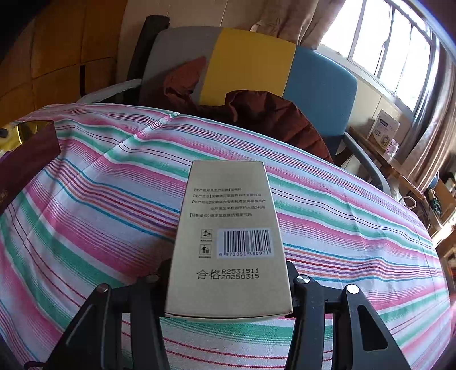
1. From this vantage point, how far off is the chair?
Measured from the camera, the chair is 62.2 centimetres away.
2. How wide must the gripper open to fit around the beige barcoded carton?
To fit around the beige barcoded carton, the fingers should spread 4.8 centimetres.
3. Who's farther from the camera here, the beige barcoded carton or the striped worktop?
Depth comparison of the beige barcoded carton and the striped worktop: the farther is the striped worktop.
